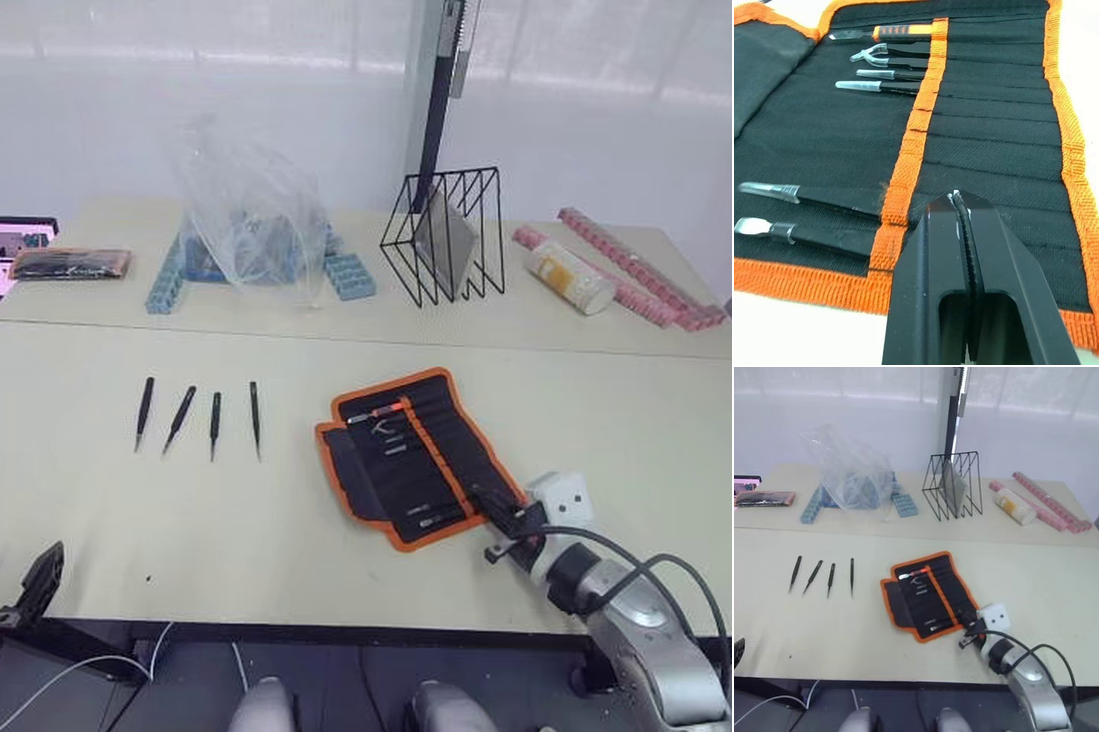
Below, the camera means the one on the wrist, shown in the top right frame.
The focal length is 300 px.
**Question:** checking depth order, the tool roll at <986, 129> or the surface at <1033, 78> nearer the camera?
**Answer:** tool roll at <986, 129>

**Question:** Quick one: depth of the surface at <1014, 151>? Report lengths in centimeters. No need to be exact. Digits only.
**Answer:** 12

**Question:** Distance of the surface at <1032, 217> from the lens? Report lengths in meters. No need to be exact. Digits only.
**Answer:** 0.10

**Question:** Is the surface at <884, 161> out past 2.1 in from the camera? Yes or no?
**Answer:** yes

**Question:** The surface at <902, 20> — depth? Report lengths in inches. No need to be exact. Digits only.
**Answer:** 8

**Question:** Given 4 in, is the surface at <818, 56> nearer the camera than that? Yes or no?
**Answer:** no

